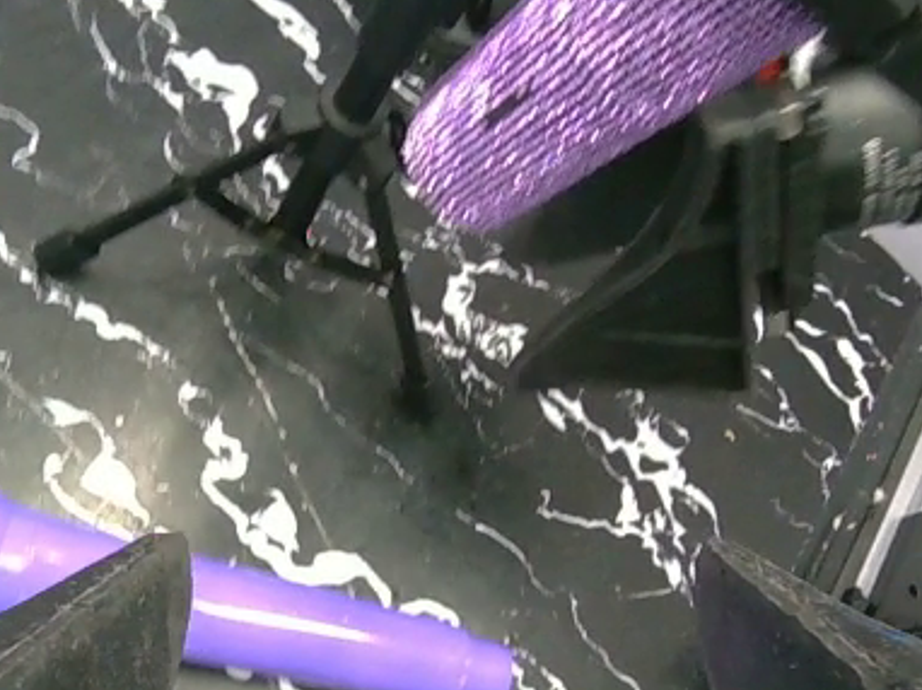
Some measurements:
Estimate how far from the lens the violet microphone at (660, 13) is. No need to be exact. 17 cm.
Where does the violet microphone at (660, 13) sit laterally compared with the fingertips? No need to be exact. 4 cm to the right.
